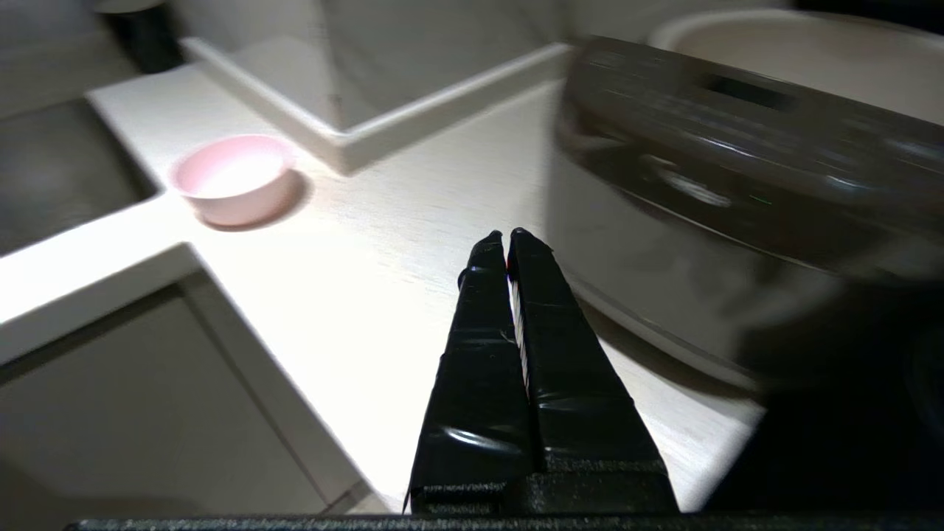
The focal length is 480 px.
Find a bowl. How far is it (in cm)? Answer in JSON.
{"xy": [234, 178], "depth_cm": 53.1}
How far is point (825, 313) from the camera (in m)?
0.242
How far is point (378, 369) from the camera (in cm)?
36.2
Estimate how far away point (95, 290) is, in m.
0.441
